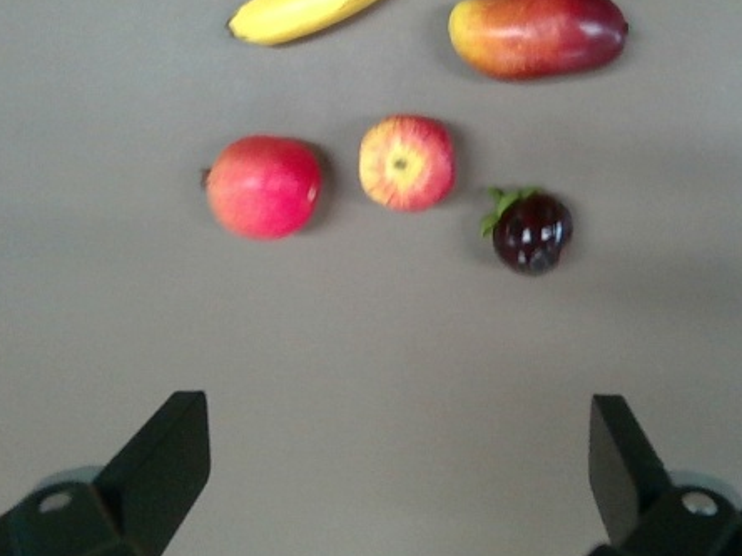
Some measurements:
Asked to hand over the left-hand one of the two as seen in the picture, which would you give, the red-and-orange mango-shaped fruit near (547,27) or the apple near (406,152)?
the apple
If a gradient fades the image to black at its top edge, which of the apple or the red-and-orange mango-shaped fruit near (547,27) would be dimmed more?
the red-and-orange mango-shaped fruit
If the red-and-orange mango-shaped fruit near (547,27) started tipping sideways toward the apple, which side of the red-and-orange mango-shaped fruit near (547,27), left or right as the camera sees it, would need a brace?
left
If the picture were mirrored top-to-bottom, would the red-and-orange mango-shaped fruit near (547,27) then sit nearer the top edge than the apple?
no
